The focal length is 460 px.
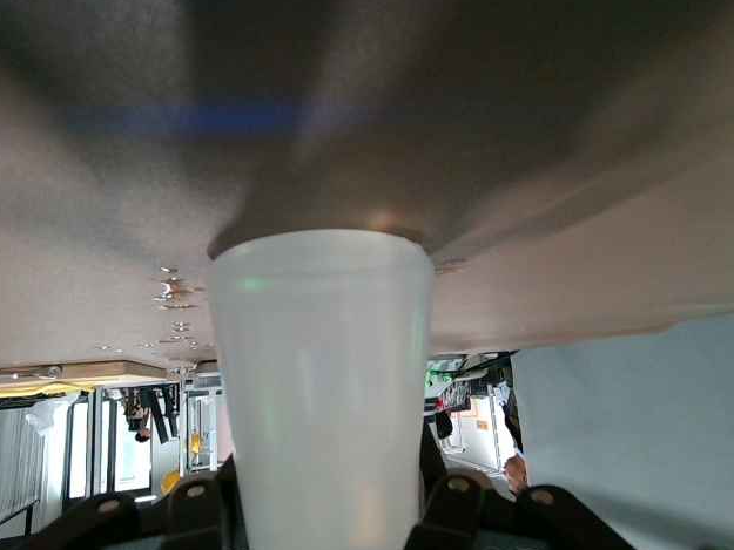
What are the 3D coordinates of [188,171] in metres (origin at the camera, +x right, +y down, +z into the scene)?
(-0.032, -0.019, 0.082)

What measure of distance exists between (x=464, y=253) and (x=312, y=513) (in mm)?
94

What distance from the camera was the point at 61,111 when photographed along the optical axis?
64 millimetres

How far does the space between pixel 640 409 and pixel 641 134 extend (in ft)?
5.644

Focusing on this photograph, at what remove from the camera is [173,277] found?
155 millimetres

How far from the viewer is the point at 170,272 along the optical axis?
0.490ft

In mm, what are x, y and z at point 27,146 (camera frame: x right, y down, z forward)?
(-52, -20, 69)

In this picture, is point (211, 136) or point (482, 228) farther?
point (482, 228)

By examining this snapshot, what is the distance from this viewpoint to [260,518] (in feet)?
0.374

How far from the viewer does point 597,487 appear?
1.679 metres

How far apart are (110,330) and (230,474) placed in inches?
7.13

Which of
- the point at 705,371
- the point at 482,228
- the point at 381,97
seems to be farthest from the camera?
the point at 705,371

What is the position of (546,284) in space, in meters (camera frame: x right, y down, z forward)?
(0.091, 0.005, 0.229)

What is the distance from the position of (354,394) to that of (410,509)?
3.9 centimetres

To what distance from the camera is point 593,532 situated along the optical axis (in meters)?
0.093

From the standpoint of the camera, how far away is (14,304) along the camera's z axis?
176mm

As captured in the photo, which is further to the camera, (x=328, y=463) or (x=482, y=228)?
(x=482, y=228)

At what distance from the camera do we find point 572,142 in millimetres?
83

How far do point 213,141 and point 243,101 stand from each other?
0.041ft

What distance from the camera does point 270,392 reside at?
0.109m

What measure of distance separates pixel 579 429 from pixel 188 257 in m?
1.947

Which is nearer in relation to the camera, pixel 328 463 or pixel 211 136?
pixel 211 136

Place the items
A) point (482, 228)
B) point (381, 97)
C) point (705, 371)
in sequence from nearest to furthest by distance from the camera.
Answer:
point (381, 97), point (482, 228), point (705, 371)
